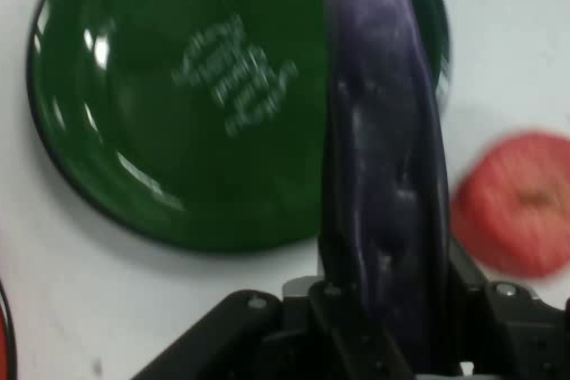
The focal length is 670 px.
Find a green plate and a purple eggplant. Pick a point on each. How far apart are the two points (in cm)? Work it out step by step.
Green plate: at (178, 58), depth ~ 38.8 cm
Purple eggplant: at (383, 233), depth ~ 15.4 cm
Gap in the image plane ~ 10.8 cm
Depth gap = 38.8 - 15.4 = 23.4 cm
Straight-line distance = sqrt(gap in the image plane**2 + depth gap**2) = sqrt(10.8**2 + 23.4**2) = 25.8 cm
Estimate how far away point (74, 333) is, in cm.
35.6
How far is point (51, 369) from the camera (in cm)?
35.2
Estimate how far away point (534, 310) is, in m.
0.130
